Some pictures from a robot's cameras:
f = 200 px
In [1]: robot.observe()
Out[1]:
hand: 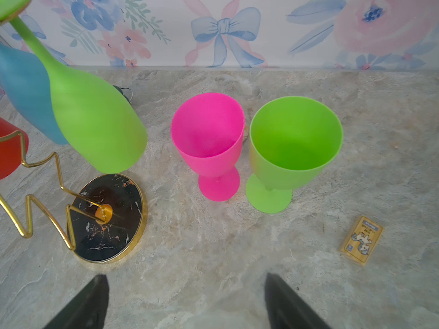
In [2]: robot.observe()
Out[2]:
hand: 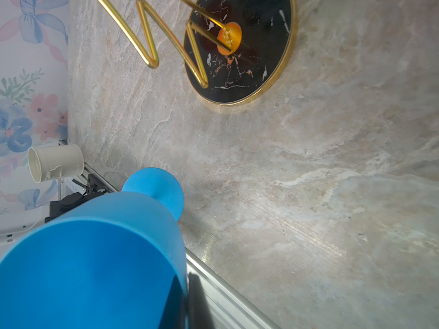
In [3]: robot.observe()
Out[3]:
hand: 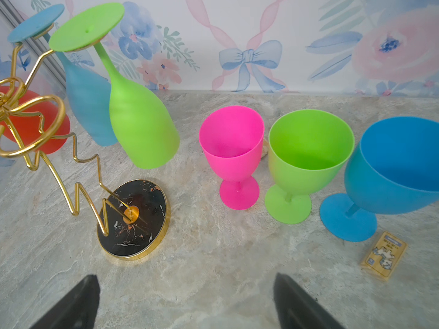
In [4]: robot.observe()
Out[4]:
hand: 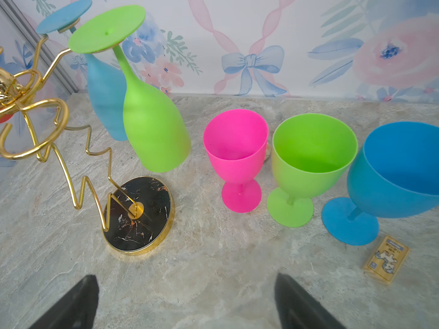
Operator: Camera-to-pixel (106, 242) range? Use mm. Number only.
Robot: 383
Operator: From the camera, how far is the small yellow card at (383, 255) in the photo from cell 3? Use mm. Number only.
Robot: 318
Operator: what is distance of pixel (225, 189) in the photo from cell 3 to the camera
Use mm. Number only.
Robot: 410
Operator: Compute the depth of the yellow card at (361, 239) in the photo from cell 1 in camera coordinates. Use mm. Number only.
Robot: 316
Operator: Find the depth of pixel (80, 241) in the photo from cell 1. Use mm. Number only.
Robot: 324
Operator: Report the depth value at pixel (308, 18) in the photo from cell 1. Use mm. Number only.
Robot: 414
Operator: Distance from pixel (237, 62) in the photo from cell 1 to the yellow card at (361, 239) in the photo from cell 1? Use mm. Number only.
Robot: 407
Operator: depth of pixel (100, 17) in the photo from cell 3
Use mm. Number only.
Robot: 181
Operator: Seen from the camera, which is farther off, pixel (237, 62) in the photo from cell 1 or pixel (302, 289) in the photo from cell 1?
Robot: pixel (237, 62) in the photo from cell 1
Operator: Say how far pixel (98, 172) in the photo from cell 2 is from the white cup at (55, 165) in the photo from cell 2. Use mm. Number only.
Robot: 110
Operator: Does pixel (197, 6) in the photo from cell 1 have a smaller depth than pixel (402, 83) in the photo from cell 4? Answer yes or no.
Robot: Yes.
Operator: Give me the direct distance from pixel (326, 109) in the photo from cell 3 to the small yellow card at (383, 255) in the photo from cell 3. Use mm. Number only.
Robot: 282
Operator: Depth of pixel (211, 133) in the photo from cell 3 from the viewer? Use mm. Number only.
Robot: 298
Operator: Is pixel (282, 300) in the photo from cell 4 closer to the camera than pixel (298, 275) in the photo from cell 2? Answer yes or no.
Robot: Yes.
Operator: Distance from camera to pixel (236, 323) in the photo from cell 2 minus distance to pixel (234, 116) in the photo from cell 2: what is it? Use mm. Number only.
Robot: 56
